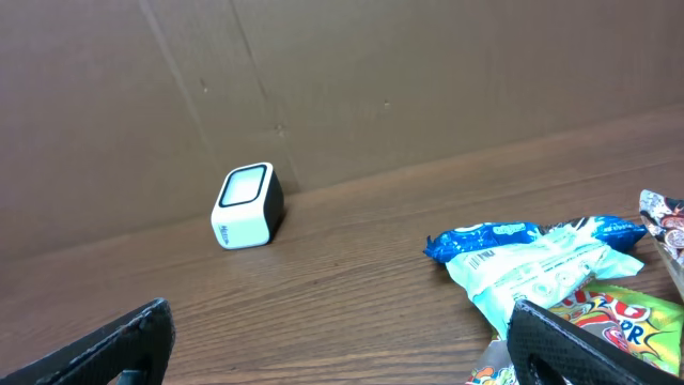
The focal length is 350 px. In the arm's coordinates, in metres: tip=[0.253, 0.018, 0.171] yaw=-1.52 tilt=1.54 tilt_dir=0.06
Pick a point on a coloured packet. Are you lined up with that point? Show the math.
Coloured packet: at (627, 317)
Going straight down, the gripper lands: below the picture
Error right in the picture ≈ 0.163 m
Error up in the picture ≈ 0.108 m
Picture right, in the arm's axes = (cos(yaw), sin(yaw)) = (cos(-1.52), sin(-1.52)) = (0.051, -0.999)
Picture up, in the arm's axes = (-sin(yaw), cos(yaw)) = (0.999, 0.051)
Move = error right × picture right + error up × picture up = 0.163 × (0.051, -0.999) + 0.108 × (0.999, 0.051) = (0.116, -0.157) m
Target = tip + move = (0.253, 0.018) + (0.116, -0.157) = (0.369, -0.139) m
Distance to move = √(0.116² + (-0.157)²) = 0.195 m
Lined up (within 0.02 m)? 0.195 ≥ 0.02, so no
